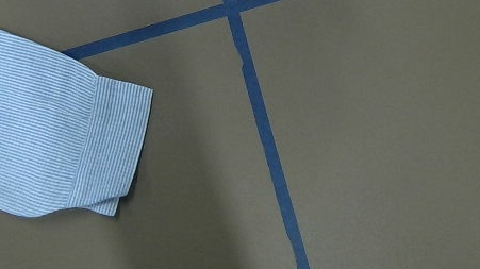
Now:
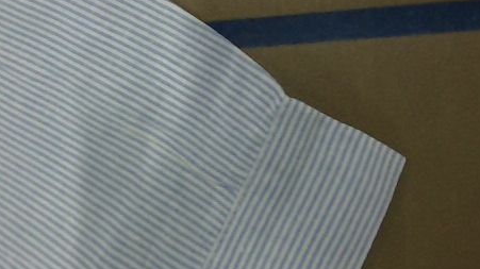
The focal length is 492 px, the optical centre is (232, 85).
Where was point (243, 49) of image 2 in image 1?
[78, 60]
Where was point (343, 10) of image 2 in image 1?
[114, 35]
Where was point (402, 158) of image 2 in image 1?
[151, 90]
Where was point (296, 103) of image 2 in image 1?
[101, 77]
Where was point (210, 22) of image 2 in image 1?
[62, 51]
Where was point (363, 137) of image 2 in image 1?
[132, 85]
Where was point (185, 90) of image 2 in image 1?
[59, 82]
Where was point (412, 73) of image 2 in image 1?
[146, 56]
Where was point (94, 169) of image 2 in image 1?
[27, 124]
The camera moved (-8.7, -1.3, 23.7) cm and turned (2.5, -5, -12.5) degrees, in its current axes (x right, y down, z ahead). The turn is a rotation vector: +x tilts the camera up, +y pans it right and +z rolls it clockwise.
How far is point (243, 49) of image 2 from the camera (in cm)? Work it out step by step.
Same point in image 1: (78, 60)
Lens distortion: small
Without the rotation = (78, 60) rotated by (-2.5, 5, 12.5) degrees = (130, 54)
Shift in x = 130 − 243 = -113 px
Pixels from centre = 130 − 232 = -102 px
Depth = (focal length × move right − pixels from centre × move ahead) ÷ shift = (492 × (-8.7) − (-102) × 23.7) ÷ (-113) = (-4280.4 − (-2417.4)) ÷ (-113) = -1863 ÷ (-113) = 16.5 cm
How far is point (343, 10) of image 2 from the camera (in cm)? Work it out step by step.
Same point in image 1: (114, 35)
Lens distortion: small
Without the rotation = (114, 35) rotated by (-2.5, 5, 12.5) degrees = (170, 38)
Shift in x = 170 − 343 = -173 px
Pixels from centre = 170 − 232 = -62 px
Depth = (focal length × move right − pixels from centre × move ahead) ÷ shift = (492 × (-8.7) − (-62) × 23.7) ÷ (-173) = (-4280.4 − (-1469.4)) ÷ (-173) = -2811 ÷ (-173) = 16.2 cm
